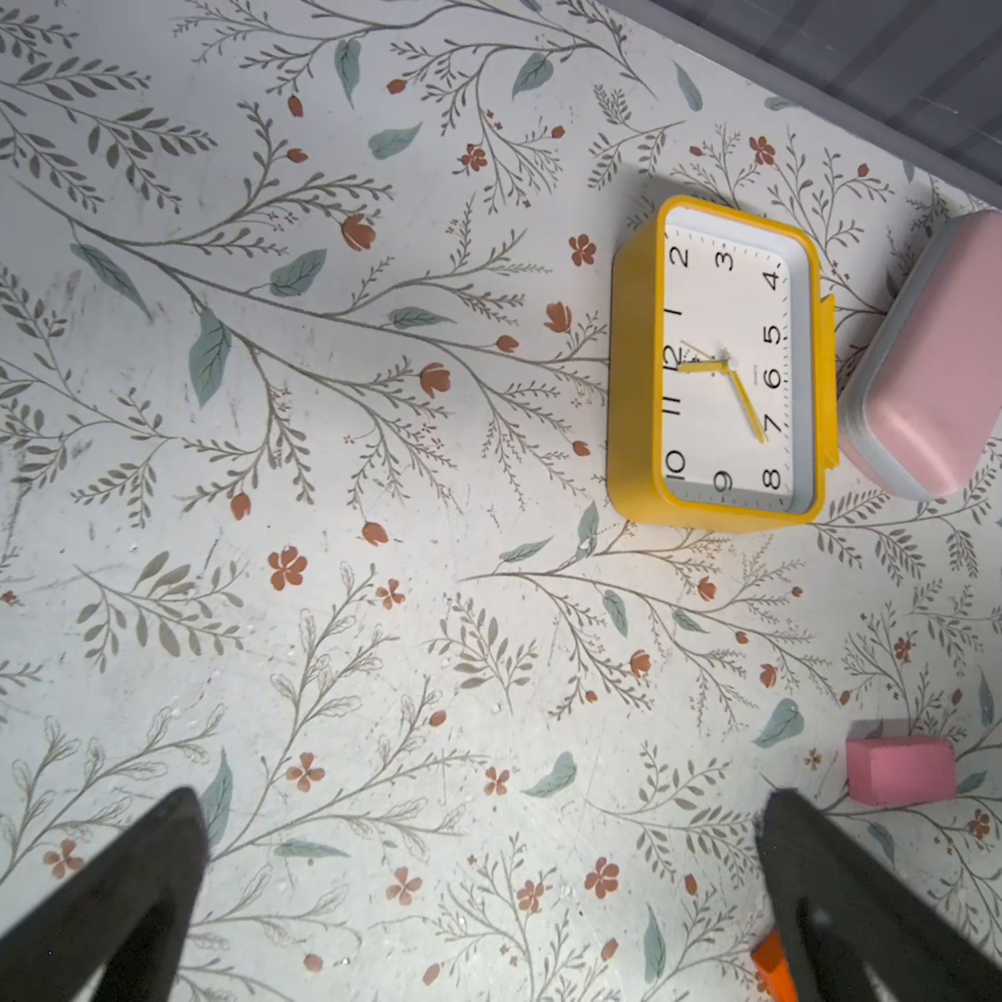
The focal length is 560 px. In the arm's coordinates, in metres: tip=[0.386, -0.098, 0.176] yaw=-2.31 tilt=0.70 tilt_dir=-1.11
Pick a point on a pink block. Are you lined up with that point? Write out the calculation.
Pink block: at (902, 770)
Going straight down, the gripper lands at: (380, 690)
Gap right in the picture ≈ 0.272 m
Gap up in the picture ≈ -0.046 m
Picture right, in the arm's axes = (cos(yaw), sin(yaw)) = (cos(-2.31), sin(-2.31)) = (-0.674, -0.739)
Picture up, in the arm's axes = (-sin(yaw), cos(yaw)) = (0.739, -0.674)
Move = gap right * picture right + gap up * picture up = 0.272 * (-0.674, -0.739) + (-0.046) * (0.739, -0.674) = (-0.217, -0.170) m
New position = tip + move = (0.386, -0.098) + (-0.217, -0.170) = (0.169, -0.268) m
Distance to move = sqrt((-0.217)^2 + (-0.170)^2) = 0.276 m
Lined up (within 0.02 m)? 0.276 >= 0.02, so no
